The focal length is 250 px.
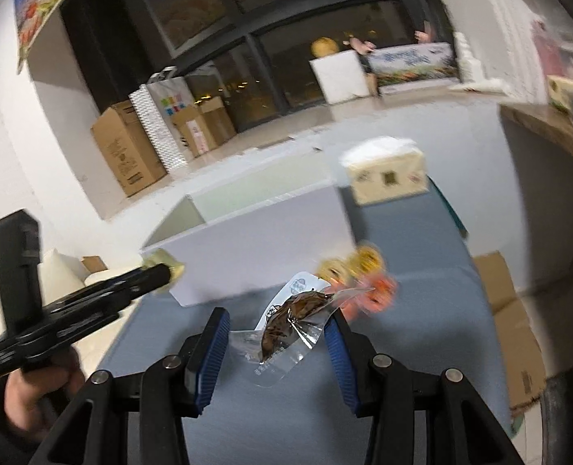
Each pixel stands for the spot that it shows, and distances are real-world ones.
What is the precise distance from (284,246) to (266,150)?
0.35m

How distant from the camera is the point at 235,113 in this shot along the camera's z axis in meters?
1.07

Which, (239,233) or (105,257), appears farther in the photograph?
(105,257)

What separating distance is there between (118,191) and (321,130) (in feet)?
3.08

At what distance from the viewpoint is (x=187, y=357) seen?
7.6 centimetres

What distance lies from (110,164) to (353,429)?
1210mm

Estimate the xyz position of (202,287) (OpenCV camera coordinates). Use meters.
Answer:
(-0.121, 0.079, 0.342)

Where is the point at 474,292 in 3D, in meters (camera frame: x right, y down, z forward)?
(0.200, 0.058, 0.204)

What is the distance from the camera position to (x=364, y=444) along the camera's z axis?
134 millimetres

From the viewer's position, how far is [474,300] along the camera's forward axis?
197mm

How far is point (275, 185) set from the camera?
46.7 centimetres

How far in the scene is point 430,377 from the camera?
0.07 metres

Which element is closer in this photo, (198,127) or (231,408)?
(231,408)

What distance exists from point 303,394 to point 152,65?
60.49 inches

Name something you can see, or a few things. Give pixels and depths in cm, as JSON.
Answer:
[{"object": "tissue pack", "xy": [384, 170], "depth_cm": 37.8}]

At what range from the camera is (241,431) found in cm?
17.4

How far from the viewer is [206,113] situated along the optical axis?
88.2cm

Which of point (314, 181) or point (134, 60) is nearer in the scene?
point (314, 181)
